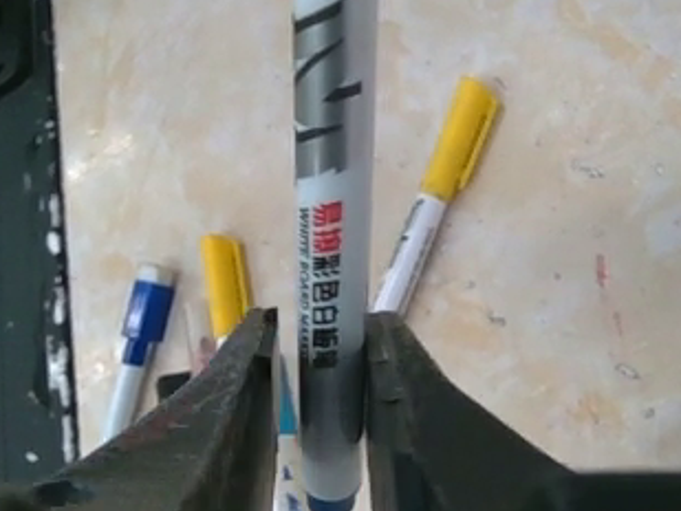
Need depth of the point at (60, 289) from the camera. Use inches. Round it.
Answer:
15 inches.
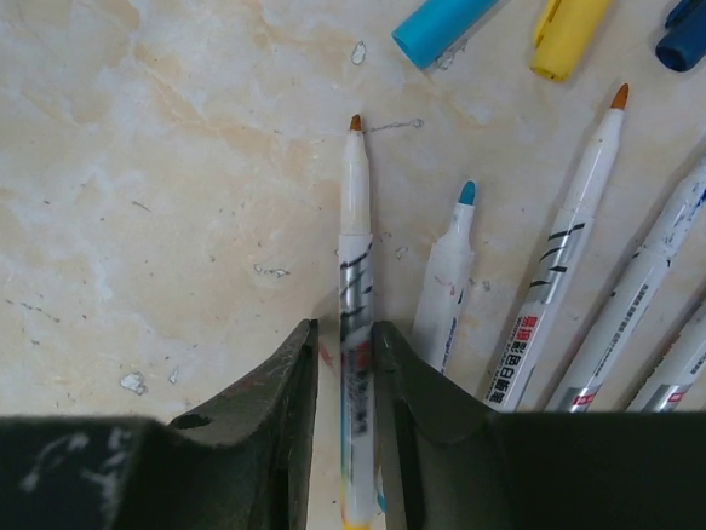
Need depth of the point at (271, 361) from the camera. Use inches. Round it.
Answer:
4 inches.
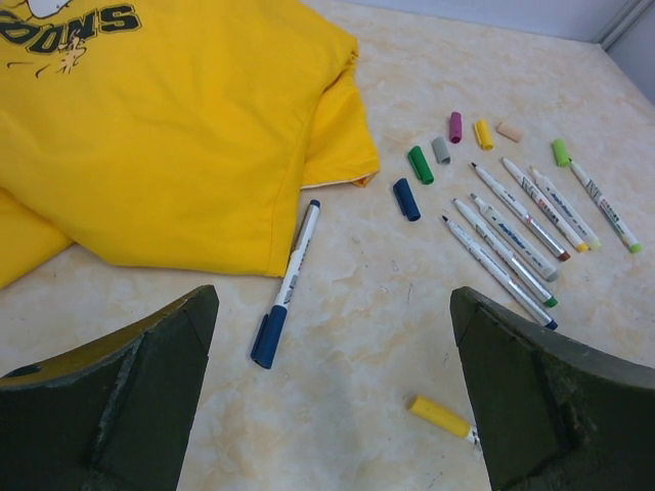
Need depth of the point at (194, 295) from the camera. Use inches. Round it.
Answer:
5 inches.
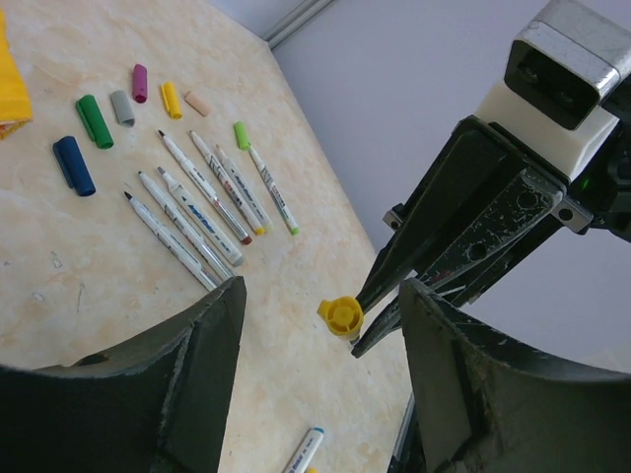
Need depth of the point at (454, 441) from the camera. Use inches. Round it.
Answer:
3 inches.
